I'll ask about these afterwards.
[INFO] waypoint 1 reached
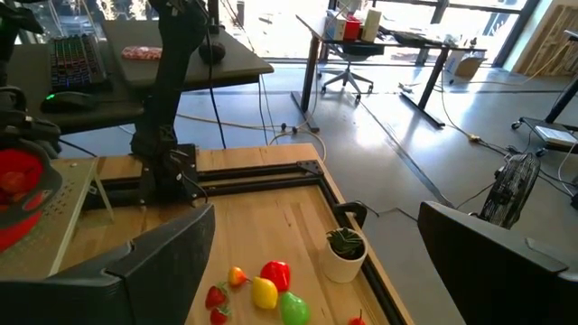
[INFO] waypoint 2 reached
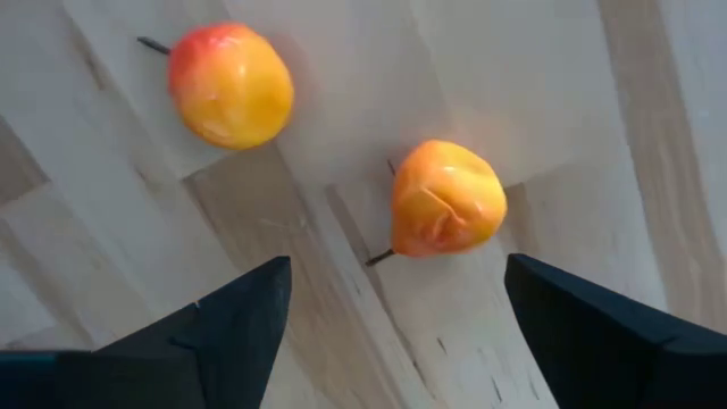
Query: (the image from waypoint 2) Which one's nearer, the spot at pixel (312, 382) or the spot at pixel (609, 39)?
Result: The spot at pixel (609, 39) is closer.
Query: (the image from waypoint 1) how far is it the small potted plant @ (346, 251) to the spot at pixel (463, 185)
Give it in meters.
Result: Estimated: 2.13m.
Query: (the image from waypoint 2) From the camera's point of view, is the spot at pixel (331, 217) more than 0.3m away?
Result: No
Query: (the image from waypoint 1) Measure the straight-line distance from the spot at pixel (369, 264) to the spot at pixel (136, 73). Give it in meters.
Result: Estimated: 0.79m.
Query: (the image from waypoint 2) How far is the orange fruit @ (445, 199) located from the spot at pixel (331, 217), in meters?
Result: It comes to 0.05m.
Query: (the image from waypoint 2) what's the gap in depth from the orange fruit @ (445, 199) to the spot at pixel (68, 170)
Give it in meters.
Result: By about 0.04m.
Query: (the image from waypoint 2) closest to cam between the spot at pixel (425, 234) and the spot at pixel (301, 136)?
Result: Looks like the spot at pixel (425, 234).
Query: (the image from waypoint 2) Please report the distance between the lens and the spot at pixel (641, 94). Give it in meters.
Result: 0.10m from the camera.
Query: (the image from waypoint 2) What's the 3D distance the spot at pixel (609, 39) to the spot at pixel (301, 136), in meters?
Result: Straight line: 0.09m.
